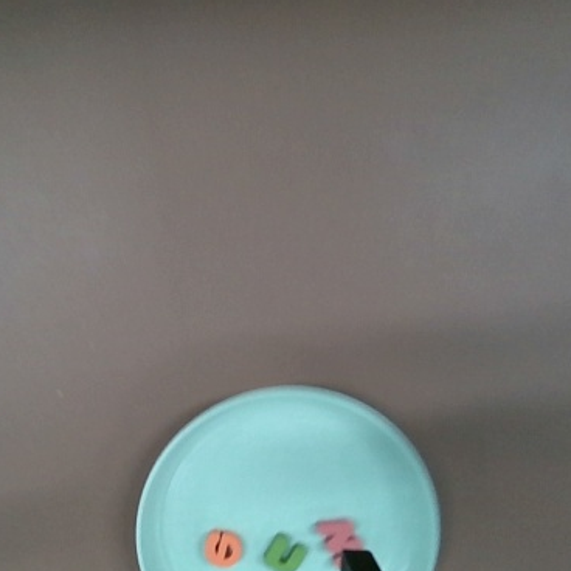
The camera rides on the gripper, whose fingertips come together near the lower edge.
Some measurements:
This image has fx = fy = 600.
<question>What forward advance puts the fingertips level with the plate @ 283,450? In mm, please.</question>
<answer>239 mm.</answer>
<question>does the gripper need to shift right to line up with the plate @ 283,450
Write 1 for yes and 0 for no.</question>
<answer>1</answer>
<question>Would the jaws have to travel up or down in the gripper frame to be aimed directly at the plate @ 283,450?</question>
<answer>Down.</answer>
